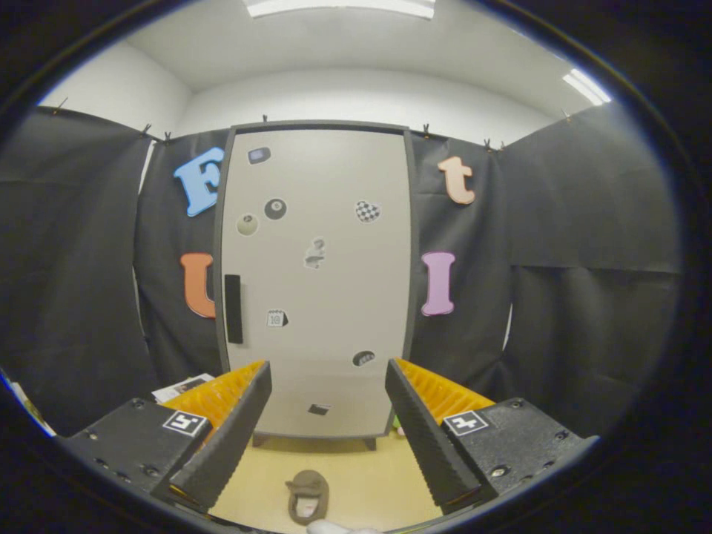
Question: Between the spot at column 441, row 308 and the spot at column 296, row 389, how far is it?
[1] 843 millimeters
[2] 436 millimeters
Answer: [1]

Question: Between the spot at column 432, row 185 and the shut cabinet door at column 317, row 282, how far is it?
[1] 199 millimeters
[2] 435 millimeters
[3] 947 millimeters
[4] 2063 millimeters
Answer: [3]

Question: Between the spot at column 311, row 231 and the spot at column 396, row 258, how far is it?
[1] 175 millimeters
[2] 50 millimeters
[3] 94 millimeters
Answer: [1]

Question: Between the spot at column 128, row 285 and the spot at column 353, row 340, how far is it?
[1] 2350 millimeters
[2] 1138 millimeters
Answer: [2]

Question: between the spot at column 432, row 185 and the spot at column 311, row 231 which is further from camera
[1] the spot at column 311, row 231
[2] the spot at column 432, row 185
Answer: [2]

Question: Estimate depth: the shut cabinet door at column 317, row 282.
[1] 313 millimeters
[2] 452 millimeters
Answer: [2]

